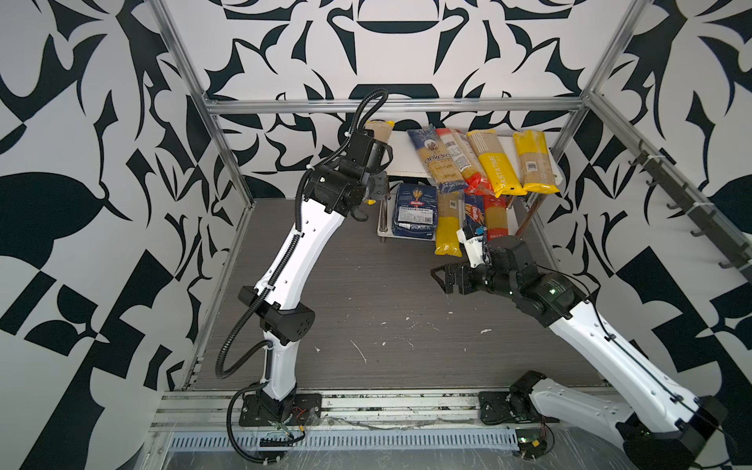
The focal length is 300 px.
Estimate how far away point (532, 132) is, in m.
0.89
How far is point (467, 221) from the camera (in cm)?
103.7
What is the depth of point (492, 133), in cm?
90.4
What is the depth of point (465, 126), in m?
1.03
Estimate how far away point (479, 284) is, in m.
0.61
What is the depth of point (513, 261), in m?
0.53
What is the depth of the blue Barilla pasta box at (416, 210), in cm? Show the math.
Opposite edges: (393, 209), (438, 212)
Physical size ~ 15.3 cm
Size in the image = sqrt((438 - 393)**2 + (212 - 209)**2) = 45 px
Depth = focal length * physical size / size in the image = 300 * 15.3 / 45 = 102.0 cm
